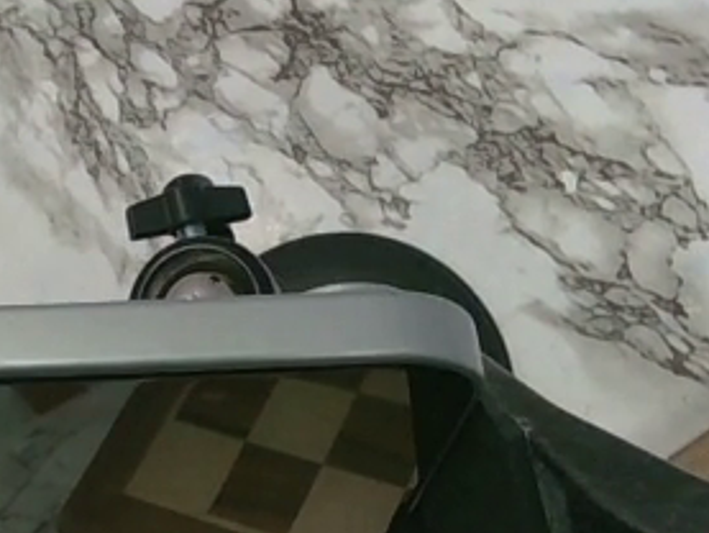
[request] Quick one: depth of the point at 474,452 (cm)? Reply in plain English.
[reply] The camera is separated from the point at 474,452 by 11.4 centimeters.
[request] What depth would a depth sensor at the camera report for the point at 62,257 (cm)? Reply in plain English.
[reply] The camera sees the point at 62,257 at a depth of 37.0 centimeters.
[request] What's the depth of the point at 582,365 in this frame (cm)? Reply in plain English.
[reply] In this image, the depth of the point at 582,365 is roughly 33.7 centimeters.
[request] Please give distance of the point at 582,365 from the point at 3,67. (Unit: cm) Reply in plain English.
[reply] The estimated distance from the point at 3,67 to the point at 582,365 is 24.8 centimeters.
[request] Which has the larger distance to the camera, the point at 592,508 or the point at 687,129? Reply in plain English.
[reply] Given the point at 592,508 and the point at 687,129, the farther one from the lens is the point at 687,129.
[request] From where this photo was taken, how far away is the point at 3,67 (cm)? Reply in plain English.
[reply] The point at 3,67 sits 39.3 centimeters from the camera.
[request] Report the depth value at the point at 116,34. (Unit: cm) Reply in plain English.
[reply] The camera is separated from the point at 116,34 by 38.9 centimeters.
